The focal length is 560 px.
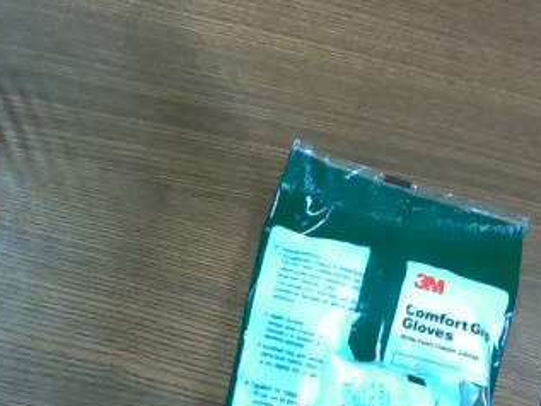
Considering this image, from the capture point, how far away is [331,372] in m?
0.243

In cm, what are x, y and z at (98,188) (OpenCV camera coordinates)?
(-8.8, -0.7, 28.1)

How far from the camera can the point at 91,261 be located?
0.272 metres

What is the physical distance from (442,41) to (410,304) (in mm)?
163

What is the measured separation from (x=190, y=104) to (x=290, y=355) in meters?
0.142

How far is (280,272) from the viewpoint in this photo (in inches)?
10.87

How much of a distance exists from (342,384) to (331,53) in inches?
7.32

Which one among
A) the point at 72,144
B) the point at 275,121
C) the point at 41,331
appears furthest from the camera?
the point at 275,121

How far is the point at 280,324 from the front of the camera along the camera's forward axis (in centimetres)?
26.8

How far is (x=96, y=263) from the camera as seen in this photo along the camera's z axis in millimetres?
272

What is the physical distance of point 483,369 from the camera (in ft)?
0.916

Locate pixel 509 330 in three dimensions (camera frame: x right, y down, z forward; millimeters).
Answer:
(126, 67, 294)

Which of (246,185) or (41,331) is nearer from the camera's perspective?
(41,331)

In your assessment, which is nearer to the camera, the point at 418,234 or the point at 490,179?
the point at 418,234

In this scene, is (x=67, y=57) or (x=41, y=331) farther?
(x=67, y=57)

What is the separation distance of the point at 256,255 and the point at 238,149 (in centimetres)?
5.8

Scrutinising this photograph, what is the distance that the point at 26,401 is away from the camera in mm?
251

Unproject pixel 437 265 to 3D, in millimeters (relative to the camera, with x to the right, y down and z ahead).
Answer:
(86, 32, 288)

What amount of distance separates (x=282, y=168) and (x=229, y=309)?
8.1 centimetres

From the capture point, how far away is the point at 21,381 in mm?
253

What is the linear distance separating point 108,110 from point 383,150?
15.2 centimetres

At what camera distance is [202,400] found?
26.6 centimetres

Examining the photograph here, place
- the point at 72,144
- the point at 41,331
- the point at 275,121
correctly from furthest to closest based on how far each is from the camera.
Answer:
the point at 275,121 → the point at 72,144 → the point at 41,331
